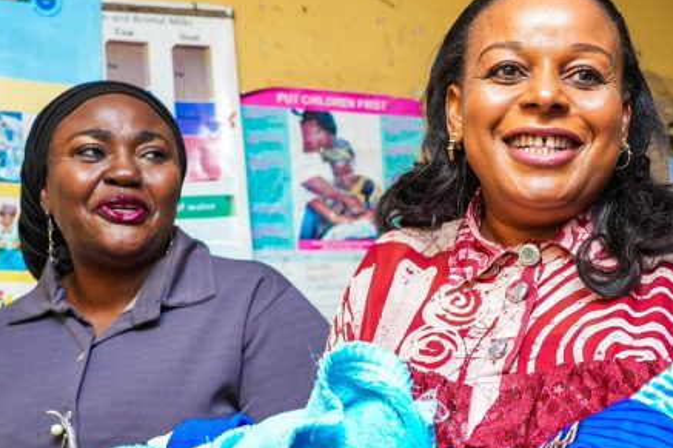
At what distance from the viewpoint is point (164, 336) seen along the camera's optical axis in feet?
7.13

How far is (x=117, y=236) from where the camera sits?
2.31 m

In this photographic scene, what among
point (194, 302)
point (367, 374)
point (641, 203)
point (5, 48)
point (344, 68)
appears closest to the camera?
point (367, 374)

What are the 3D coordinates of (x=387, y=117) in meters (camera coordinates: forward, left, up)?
(3.77, -0.19, 0.38)

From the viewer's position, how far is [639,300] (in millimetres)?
1361

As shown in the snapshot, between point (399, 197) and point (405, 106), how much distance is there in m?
2.05

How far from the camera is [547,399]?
1293 mm

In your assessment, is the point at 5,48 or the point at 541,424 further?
the point at 5,48

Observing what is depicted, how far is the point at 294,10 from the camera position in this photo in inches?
144

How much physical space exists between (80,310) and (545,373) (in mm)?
1326

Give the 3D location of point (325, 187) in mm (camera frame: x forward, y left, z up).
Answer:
(3596, 32, 126)

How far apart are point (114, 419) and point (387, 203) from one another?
0.72m

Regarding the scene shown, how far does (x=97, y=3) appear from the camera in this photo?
3.29 metres

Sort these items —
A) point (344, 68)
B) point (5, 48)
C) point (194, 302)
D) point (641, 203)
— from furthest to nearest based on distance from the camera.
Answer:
point (344, 68) > point (5, 48) > point (194, 302) > point (641, 203)

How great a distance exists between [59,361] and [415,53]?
210 cm

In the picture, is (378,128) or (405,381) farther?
(378,128)

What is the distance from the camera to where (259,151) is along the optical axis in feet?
11.5

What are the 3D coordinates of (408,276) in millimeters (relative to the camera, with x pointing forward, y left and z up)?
(1616, -115, -83)

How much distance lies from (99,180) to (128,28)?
1.11m

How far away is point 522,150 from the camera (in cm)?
156

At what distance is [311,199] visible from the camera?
3573 millimetres

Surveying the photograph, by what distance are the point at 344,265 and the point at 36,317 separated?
4.75 ft

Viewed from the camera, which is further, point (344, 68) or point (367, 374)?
point (344, 68)
